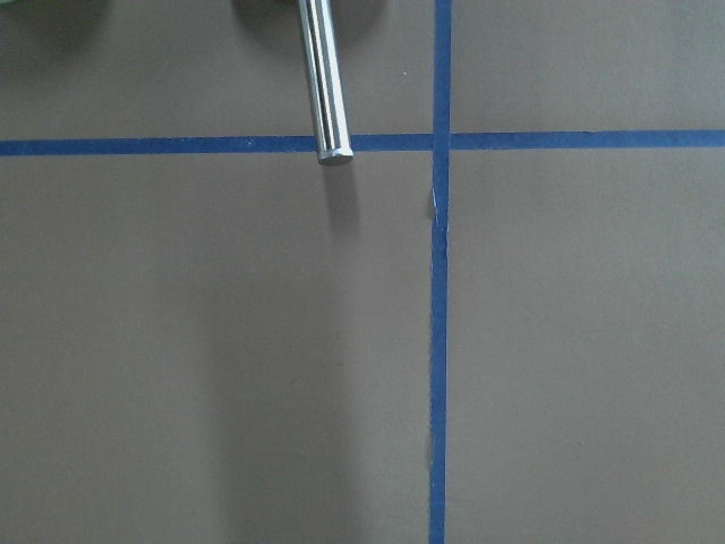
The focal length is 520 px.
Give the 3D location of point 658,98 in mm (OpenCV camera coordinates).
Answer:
(175, -103, 311)

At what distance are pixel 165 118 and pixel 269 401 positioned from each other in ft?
0.63

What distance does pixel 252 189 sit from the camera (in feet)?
1.08

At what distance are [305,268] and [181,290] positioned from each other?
0.08 meters

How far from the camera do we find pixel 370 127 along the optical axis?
0.32 meters

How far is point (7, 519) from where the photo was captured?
0.36 meters

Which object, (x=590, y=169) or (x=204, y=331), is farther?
(x=204, y=331)

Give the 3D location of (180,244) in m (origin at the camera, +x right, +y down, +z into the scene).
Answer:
(-0.118, -0.017, 0.336)

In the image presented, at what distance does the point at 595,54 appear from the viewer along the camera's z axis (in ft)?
1.02

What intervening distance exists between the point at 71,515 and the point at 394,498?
21.9cm

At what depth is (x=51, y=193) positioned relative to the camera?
33.9cm

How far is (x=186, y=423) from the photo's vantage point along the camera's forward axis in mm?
344

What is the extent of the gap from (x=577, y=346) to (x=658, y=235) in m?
0.08

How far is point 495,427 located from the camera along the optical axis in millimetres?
331

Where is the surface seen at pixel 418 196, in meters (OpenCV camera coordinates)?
(0.034, -0.046, 0.324)

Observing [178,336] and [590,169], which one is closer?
[590,169]

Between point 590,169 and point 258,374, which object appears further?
point 258,374

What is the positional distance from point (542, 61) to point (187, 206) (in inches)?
9.29

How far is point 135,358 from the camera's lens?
34.3cm

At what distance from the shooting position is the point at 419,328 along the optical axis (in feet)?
1.08

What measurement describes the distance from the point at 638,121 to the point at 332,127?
186mm
